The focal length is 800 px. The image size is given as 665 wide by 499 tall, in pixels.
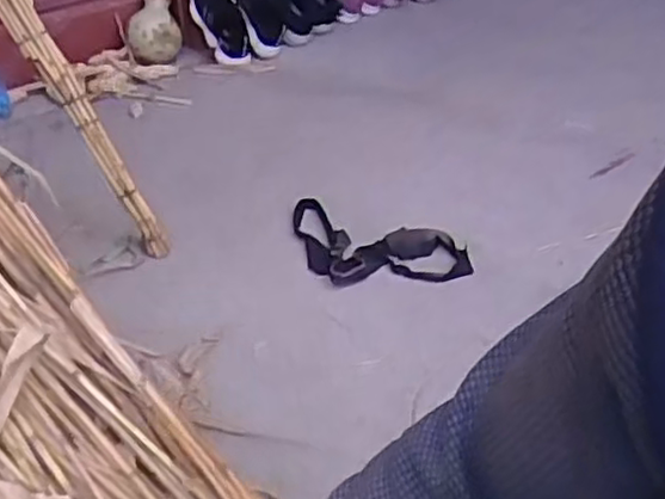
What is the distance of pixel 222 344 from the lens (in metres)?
1.244

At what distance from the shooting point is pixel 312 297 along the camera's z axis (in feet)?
4.391

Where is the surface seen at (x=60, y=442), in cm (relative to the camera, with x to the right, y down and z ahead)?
(-23.4, 16.6, 70.2)

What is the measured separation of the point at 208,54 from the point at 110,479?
1.514 m

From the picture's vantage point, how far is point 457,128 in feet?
5.904

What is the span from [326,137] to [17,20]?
0.685m

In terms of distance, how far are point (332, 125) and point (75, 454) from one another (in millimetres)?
1176

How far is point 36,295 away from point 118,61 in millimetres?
1345

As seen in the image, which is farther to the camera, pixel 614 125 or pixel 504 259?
pixel 614 125

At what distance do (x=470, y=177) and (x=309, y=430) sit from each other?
0.725 metres

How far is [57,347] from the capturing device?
733 millimetres

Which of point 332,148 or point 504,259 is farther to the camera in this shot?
point 332,148

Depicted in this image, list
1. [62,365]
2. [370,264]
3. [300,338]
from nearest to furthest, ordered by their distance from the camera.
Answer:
1. [62,365]
2. [300,338]
3. [370,264]

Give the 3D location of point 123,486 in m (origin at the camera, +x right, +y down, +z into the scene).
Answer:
(-0.183, 0.208, 0.713)

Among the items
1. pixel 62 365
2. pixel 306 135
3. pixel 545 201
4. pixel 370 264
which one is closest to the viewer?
pixel 62 365

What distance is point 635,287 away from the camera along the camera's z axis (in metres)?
0.275

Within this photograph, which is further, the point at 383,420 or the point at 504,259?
the point at 504,259

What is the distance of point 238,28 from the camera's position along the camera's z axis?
195.1 cm

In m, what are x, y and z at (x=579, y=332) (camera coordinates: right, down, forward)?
(0.107, 0.036, 0.344)

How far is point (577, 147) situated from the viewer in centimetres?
177.7

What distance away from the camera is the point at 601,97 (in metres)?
1.971

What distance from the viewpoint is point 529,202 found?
1.562 metres

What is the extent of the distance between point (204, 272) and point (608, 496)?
110.1 centimetres
